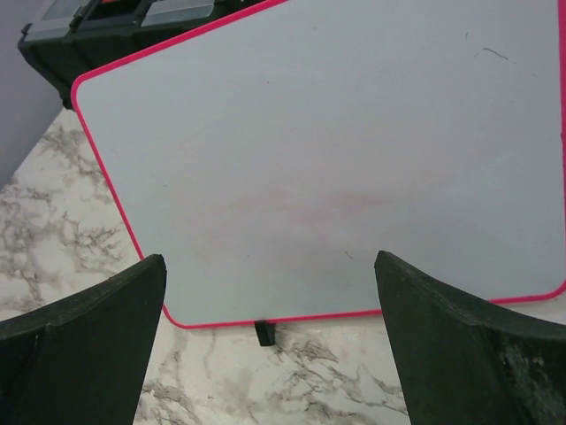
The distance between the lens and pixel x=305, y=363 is 37.6 centimeters.
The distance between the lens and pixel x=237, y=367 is 40.0 centimeters.
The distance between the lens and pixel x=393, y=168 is 29.4 centimeters.
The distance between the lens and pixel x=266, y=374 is 38.5 centimeters.
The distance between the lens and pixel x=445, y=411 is 8.5 centimeters.
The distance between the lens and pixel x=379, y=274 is 14.0 centimeters.
